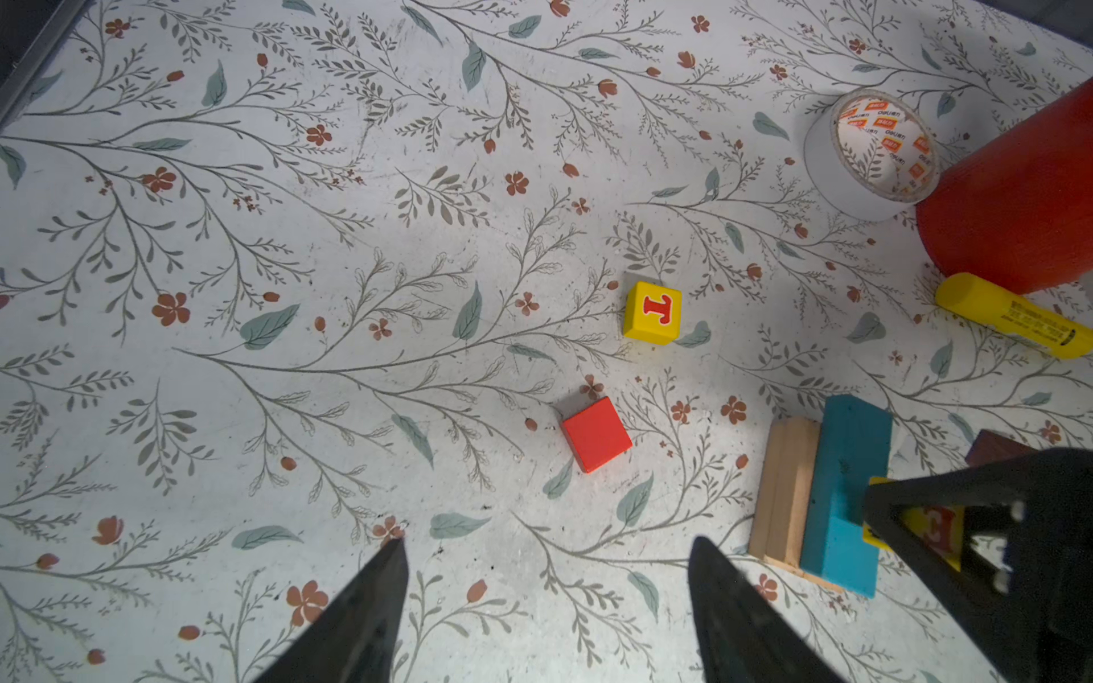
Question: To wedge a folded napkin into the gap between the red cube at pixel x=594, y=430 and the yellow tube, which side of the yellow tube should it go against, from the camera's view: left or right?
Answer: Left

Question: For a viewer looking at a mirror reflection of this photo, which item sits on the right-hand side, the yellow tube or the red cube at pixel x=594, y=430?
Answer: The red cube

Question: If the picture were mirrored top-to-bottom, would the red cube at pixel x=594, y=430 then sit nearer the bottom edge than the yellow tube?
Answer: No

Question: If I tell someone to run a cable straight from the camera to one object, which needs more cable, the tape roll or the red cube at pixel x=594, y=430?
Answer: The tape roll

Question: First claim: the tape roll is not nearer the camera than the red cube at pixel x=594, y=430. Second claim: the red cube at pixel x=594, y=430 is not nearer the camera than the tape roll. Which is accurate, the second claim or the first claim?
Answer: The first claim

